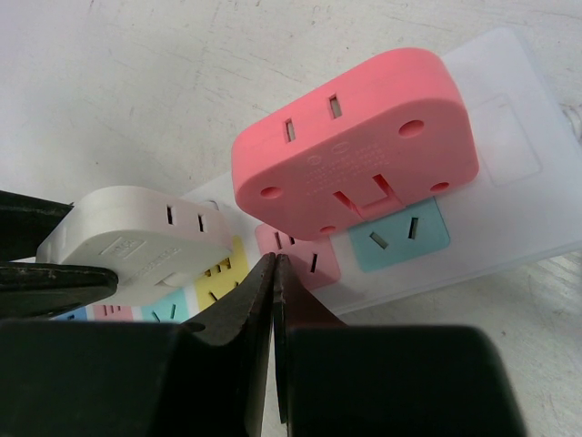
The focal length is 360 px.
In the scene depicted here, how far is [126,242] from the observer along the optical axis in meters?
0.114

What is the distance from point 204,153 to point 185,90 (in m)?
0.049

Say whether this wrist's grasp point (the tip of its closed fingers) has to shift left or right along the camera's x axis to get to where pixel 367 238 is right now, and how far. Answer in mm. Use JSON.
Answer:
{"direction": "right", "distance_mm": 35}

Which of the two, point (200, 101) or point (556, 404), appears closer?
point (556, 404)

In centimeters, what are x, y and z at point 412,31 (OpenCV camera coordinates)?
(5.6, -8.9, 16.3)

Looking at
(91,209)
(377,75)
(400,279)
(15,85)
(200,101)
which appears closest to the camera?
(377,75)

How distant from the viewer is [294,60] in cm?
19.5

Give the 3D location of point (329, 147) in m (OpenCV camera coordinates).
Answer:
(0.009, -0.019, 0.087)

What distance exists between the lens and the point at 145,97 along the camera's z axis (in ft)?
0.835

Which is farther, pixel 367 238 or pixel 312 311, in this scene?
pixel 367 238

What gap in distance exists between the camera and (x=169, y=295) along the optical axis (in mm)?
185

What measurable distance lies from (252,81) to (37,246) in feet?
0.460

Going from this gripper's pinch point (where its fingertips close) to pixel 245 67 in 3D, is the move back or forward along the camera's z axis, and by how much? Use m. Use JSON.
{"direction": "forward", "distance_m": 0.062}

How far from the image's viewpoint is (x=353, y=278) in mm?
138

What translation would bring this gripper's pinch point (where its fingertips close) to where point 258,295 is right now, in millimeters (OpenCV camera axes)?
(-3, 3, -51)

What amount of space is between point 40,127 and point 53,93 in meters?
0.033

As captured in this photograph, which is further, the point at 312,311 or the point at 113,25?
the point at 113,25

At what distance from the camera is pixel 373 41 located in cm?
17.3

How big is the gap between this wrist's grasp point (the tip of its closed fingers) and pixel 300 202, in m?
0.048

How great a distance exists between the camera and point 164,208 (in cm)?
12.1

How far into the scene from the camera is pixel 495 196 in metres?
0.120

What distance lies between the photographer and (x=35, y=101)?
334 mm

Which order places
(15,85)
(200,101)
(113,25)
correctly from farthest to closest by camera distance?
(15,85)
(113,25)
(200,101)

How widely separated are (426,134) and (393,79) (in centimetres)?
1.7

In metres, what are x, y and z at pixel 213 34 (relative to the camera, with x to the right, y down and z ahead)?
(-0.050, -0.122, 0.227)

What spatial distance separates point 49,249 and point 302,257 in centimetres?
9.1

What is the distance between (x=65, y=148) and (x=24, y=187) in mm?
73
